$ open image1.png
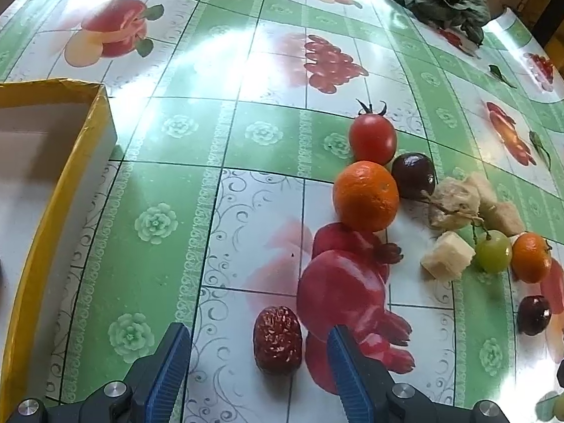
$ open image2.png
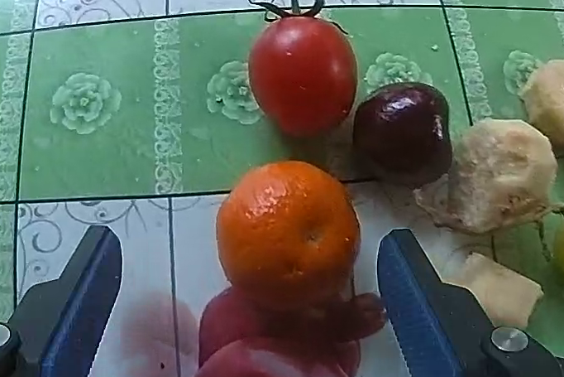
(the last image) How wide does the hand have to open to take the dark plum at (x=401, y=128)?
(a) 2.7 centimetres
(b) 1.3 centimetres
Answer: a
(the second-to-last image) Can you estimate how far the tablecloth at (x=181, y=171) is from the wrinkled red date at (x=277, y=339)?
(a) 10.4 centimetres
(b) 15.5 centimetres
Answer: a
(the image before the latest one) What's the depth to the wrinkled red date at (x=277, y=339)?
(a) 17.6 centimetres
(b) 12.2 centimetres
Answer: b
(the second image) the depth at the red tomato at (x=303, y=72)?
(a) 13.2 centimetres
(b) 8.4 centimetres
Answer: a
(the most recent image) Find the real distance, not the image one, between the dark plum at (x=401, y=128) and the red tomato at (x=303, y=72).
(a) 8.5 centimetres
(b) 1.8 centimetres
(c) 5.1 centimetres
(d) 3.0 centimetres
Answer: d
